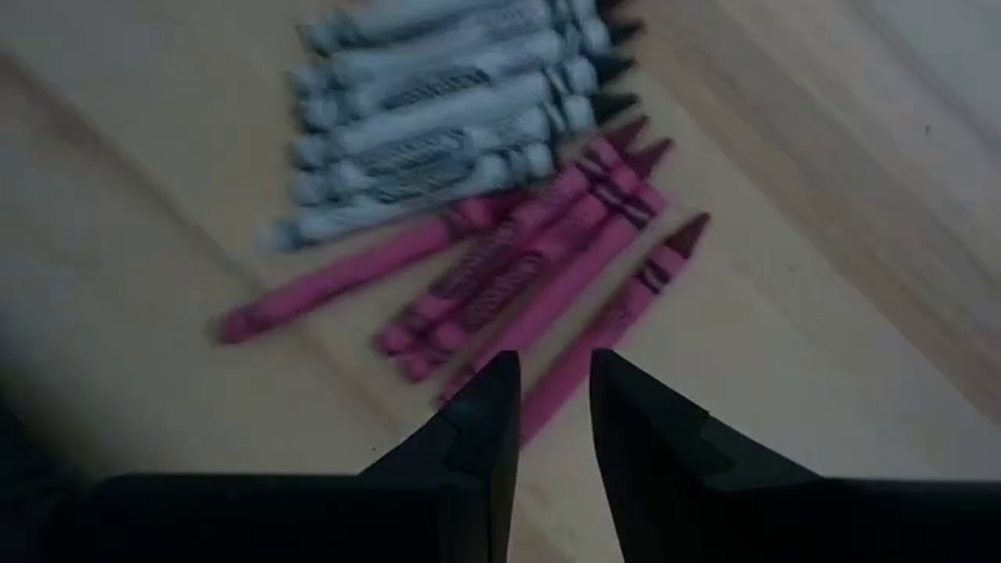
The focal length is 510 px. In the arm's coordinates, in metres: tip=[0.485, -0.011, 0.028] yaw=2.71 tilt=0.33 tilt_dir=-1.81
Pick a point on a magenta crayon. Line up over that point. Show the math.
Magenta crayon: at (474, 216)
Going straight down, the gripper lands at: (551, 349)
Error right in the image ≈ -0.020 m
Error up in the image ≈ 0.035 m
Image right, in the arm's axes = (cos(yaw), sin(yaw)) = (cos(2.71), sin(2.71)) = (-0.908, 0.418)
Image up, in the arm's axes = (-sin(yaw), cos(yaw)) = (-0.418, -0.908)
Move = error right × image right + error up × image up = -0.020 × (-0.908, 0.418) + 0.035 × (-0.418, -0.908) = (0.004, -0.040) m
Goal = tip + move = (0.485, -0.011) + (0.004, -0.040) = (0.489, -0.051) m
Distance to move = √(0.004² + (-0.040)²) = 0.040 m
Lined up already (within 0.02 m)? 0.040 ≥ 0.02, so no
